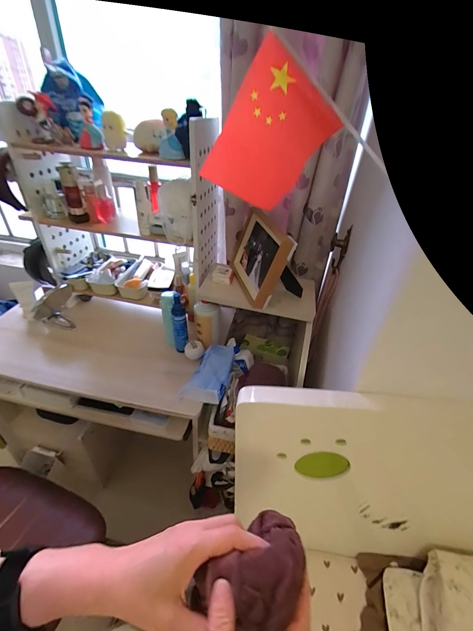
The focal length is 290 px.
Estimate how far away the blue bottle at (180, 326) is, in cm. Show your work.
Endpoints: (177, 292), (182, 353)
Physical size ~ 17.9 cm
Size in pixels = sqrt((182 - 177)**2 + (353 - 292)**2) = 61 px
Depth = focal length * physical size / size in pixels = 290 * 17.9 / 61 = 85.1 cm
